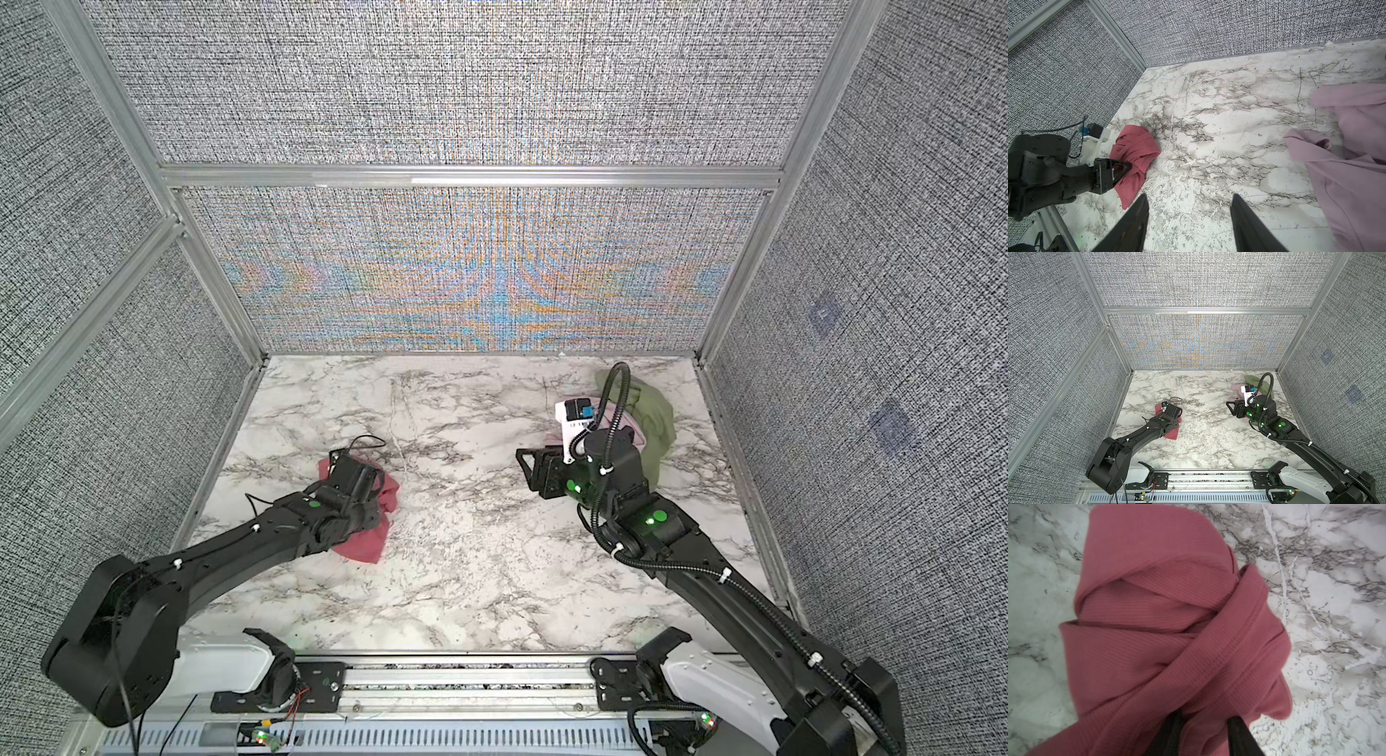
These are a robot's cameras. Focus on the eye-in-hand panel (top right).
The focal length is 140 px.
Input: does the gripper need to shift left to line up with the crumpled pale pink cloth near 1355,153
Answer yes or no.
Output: no
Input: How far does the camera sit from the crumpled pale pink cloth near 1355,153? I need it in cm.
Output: ~22.8 centimetres
